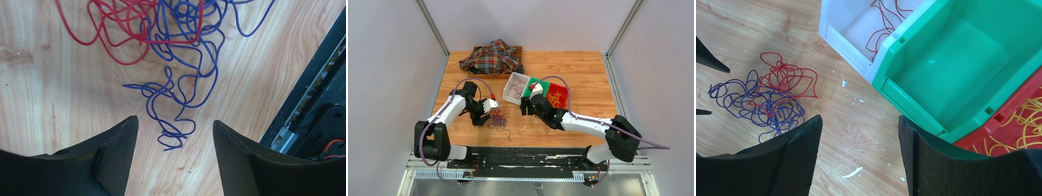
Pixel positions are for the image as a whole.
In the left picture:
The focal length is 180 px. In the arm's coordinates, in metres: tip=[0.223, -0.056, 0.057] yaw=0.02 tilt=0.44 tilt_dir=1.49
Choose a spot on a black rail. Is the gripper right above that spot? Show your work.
Black rail: pixel (314, 102)
Where the gripper would land: (173, 98)
Offset right in the picture ≈ 0.171 m
Offset up in the picture ≈ -0.010 m
Picture right, in the arm's axes = (cos(yaw), sin(yaw)) = (cos(0.02), sin(0.02)) = (1.000, 0.020)
Picture up, in the arm's axes = (-sin(yaw), cos(yaw)) = (-0.020, 1.000)
Move = offset right × picture right + offset up × picture up = 0.171 × (1.000, 0.020) + (-0.010) × (-0.020, 1.000) = (0.171, -0.007) m
Goal = tip + move = (0.223, -0.056) + (0.171, -0.007) = (0.394, -0.063) m
Length of the move = √(0.171² + (-0.007)²) = 0.171 m
Lined up (within 0.02 m)? 0.171 ≥ 0.02, so no
